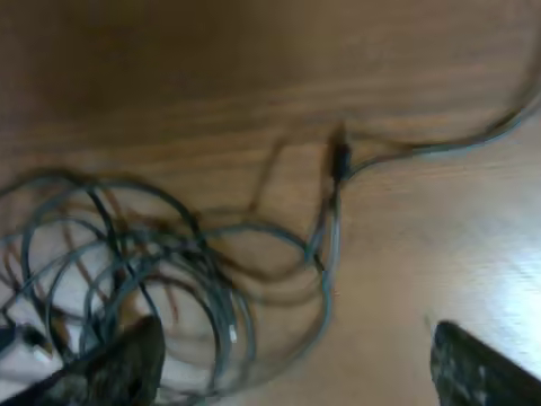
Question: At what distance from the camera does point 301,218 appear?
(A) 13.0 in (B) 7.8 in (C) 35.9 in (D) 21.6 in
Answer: (B)

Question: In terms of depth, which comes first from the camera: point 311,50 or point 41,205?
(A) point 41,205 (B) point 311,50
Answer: (B)

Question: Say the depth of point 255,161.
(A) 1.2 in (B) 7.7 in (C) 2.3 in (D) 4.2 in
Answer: (B)

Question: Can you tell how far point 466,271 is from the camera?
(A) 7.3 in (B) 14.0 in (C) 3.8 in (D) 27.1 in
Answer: (A)

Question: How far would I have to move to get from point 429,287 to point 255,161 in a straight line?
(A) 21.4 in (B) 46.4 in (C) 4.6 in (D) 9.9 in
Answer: (C)

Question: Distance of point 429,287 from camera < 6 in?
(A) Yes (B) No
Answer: (B)

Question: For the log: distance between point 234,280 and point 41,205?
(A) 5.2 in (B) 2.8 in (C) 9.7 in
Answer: (A)

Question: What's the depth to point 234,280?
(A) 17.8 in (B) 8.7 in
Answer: (B)

